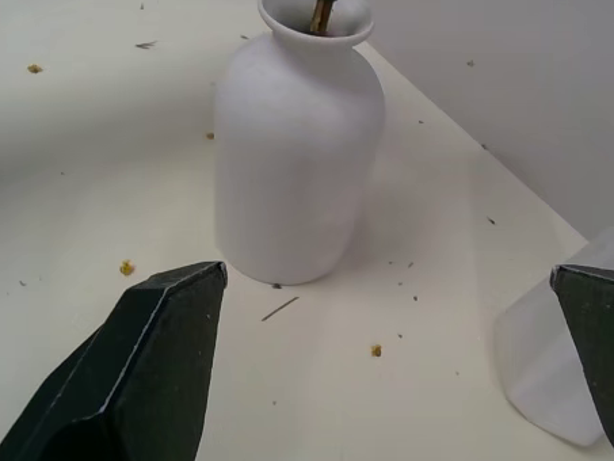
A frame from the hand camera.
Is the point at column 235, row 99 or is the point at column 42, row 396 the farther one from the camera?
The point at column 235, row 99
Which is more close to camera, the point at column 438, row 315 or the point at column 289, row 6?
The point at column 289, row 6
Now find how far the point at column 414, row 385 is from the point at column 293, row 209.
Around 0.110 m
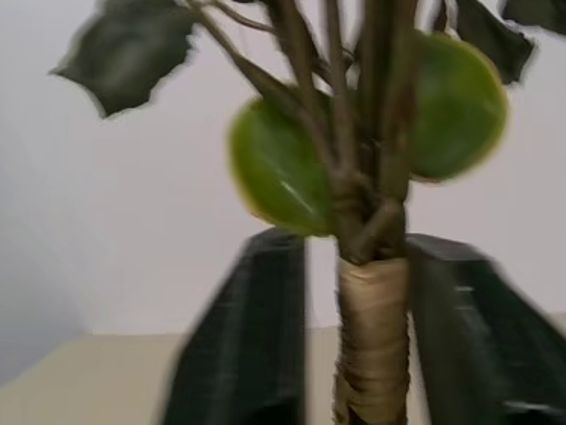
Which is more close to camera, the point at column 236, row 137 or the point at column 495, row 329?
The point at column 495, row 329
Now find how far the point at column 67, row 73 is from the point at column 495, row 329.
Around 0.084 m
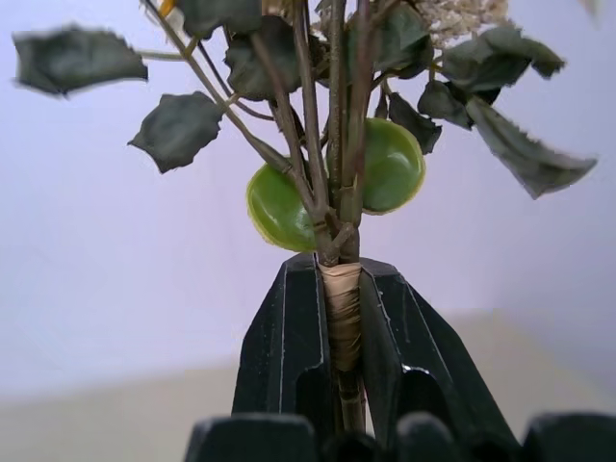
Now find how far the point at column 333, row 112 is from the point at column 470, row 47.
Around 0.045 m
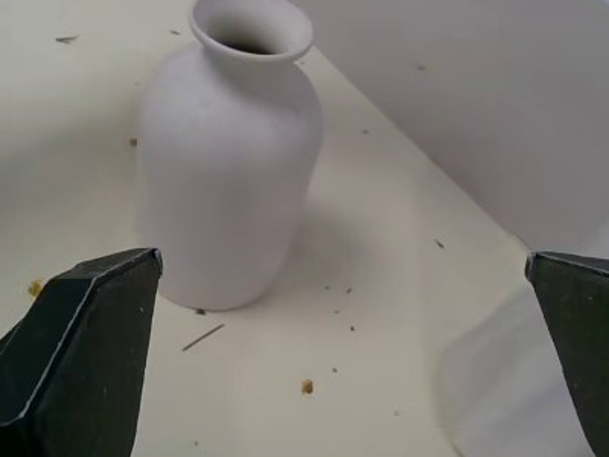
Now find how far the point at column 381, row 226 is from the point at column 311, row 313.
Around 0.082 m
